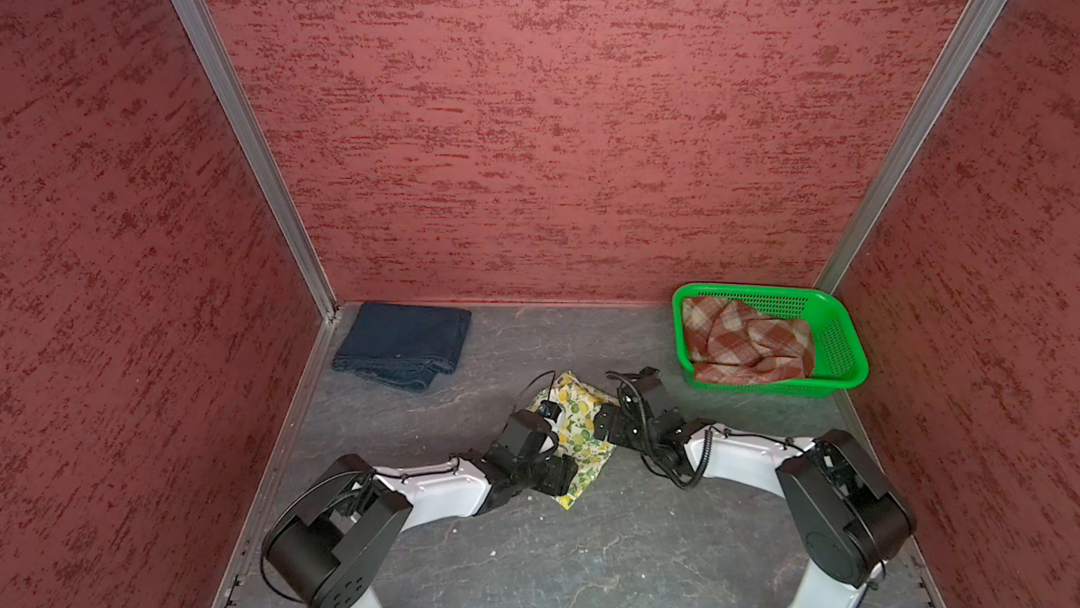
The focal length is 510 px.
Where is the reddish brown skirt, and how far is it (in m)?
(726, 342), 1.112 m
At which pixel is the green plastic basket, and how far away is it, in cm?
(839, 358), 108.6 cm
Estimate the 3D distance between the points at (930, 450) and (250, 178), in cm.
134.9
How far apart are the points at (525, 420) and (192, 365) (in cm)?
53.7
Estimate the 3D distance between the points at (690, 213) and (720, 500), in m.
0.581
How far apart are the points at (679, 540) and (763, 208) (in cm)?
69.3
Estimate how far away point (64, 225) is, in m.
0.588
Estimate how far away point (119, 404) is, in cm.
66.1
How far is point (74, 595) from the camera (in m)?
0.600
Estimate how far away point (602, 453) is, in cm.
97.3
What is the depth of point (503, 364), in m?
1.132
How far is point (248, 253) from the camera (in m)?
0.945
